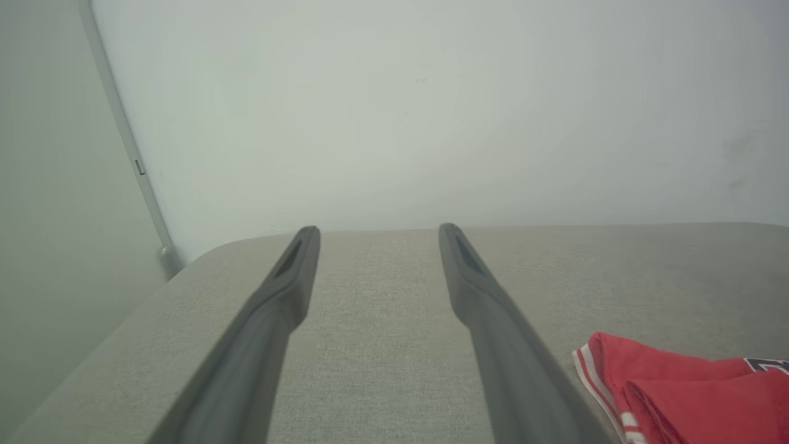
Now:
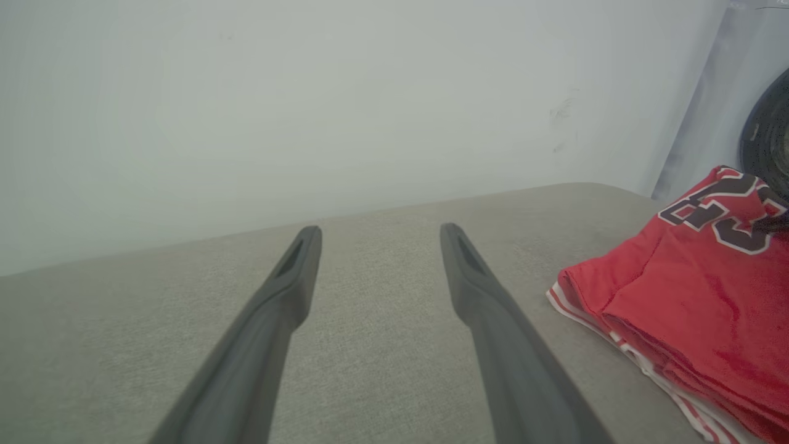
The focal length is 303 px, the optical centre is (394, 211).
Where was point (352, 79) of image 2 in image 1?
[513, 108]
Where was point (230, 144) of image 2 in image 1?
[409, 160]
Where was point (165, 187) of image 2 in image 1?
[358, 189]
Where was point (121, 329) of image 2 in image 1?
[362, 277]
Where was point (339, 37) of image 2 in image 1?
[506, 74]
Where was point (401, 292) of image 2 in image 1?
[565, 286]
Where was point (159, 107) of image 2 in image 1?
[365, 131]
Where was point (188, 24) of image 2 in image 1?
[394, 71]
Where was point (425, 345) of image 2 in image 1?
[591, 326]
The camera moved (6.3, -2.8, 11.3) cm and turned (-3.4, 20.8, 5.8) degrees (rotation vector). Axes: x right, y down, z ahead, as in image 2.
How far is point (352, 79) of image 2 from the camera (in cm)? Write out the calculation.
In image 1: (513, 108)
Lens distortion: small
Without the rotation = (513, 108) rotated by (3.4, -20.8, -5.8) degrees = (388, 89)
Disparity in x = 388 - 352 = 36 px
Pixels from centre = 388 - 394 = -6 px
Depth = (focal length * move right - pixels from centre * move ahead) / disparity = (303 * 6.3 - (-6) * 11.3) / 36 = (1908.9 - (-67.8)) / 36 = 1976.7 / 36 = 54.9 cm
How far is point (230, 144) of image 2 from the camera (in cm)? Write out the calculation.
In image 1: (409, 160)
Lens distortion: small
Without the rotation = (409, 160) rotated by (3.4, -20.8, -5.8) degrees = (289, 142)
Disparity in x = 289 - 230 = 59 px
Pixels from centre = 289 - 394 = -105 px
Depth = (focal length * move right - pixels from centre * move ahead) / disparity = (303 * 6.3 - (-105) * 11.3) / 59 = (1908.9 - (-1186.5)) / 59 = 3095.4 / 59 = 52.5 cm
